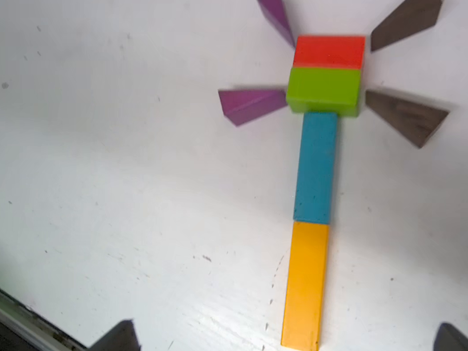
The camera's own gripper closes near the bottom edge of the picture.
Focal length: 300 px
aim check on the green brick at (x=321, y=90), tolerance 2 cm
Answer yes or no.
No.
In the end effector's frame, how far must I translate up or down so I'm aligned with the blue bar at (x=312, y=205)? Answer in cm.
Down by 4.9 cm.
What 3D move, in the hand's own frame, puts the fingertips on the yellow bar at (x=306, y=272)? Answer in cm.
Right by 2.2 cm, down by 8.9 cm, forward by 11.9 cm.
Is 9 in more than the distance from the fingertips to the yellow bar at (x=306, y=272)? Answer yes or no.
Yes.
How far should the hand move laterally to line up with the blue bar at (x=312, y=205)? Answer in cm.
Right by 2.7 cm.
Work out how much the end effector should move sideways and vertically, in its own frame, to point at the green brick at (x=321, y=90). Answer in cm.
Right by 3.5 cm, up by 3.0 cm.
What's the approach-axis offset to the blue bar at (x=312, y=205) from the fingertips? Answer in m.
~0.149 m.
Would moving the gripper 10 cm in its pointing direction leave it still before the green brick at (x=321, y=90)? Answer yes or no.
Yes.
